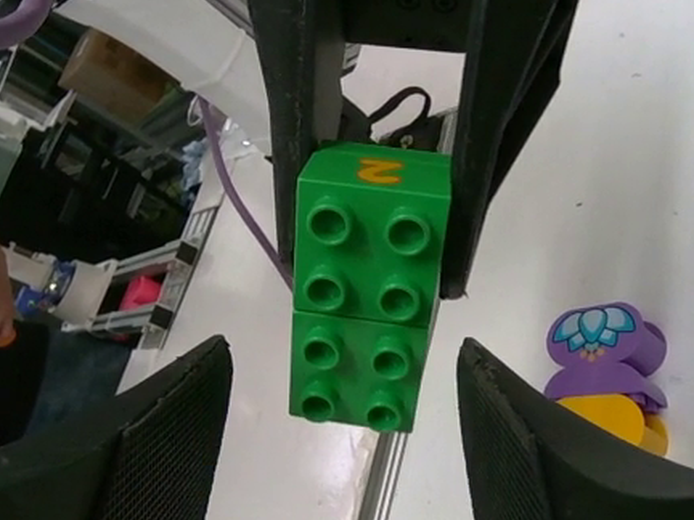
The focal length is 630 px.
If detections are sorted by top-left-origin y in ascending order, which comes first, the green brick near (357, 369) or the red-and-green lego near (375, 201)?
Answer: the red-and-green lego
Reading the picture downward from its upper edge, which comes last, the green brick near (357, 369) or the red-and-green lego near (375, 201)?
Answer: the green brick
